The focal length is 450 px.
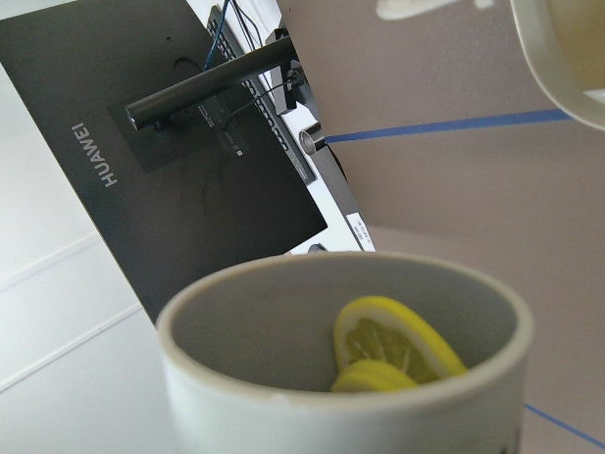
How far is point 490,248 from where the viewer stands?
50.7 centimetres

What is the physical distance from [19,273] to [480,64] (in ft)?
7.486

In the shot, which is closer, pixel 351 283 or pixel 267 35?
pixel 351 283

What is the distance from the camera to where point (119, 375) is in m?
2.377

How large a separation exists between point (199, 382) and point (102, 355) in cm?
255.1

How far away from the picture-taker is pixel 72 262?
2201 mm

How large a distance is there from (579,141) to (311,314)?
1.047 feet

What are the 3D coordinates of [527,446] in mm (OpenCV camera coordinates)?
(326, 319, 657)

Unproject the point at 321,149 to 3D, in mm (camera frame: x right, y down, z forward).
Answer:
(35, -146, 852)

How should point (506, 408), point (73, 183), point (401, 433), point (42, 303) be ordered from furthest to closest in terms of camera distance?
point (42, 303) → point (73, 183) → point (506, 408) → point (401, 433)

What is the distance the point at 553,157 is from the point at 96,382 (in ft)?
8.137

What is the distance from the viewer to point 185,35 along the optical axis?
0.770 metres

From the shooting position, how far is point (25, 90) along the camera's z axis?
65.7cm

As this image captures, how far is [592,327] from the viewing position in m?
0.442

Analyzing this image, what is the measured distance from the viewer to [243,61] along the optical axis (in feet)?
2.250

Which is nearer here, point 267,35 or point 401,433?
point 401,433

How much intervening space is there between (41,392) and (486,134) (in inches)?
97.82

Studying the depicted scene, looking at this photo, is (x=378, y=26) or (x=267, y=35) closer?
(x=378, y=26)

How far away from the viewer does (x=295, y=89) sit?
80.1 centimetres

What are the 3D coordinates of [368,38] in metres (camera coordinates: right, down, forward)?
(0.072, -0.208, 0.499)

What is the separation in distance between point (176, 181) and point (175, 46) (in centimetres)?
24.2

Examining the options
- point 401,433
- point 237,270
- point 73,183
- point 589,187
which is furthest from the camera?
point 73,183

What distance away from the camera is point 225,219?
27.67 inches
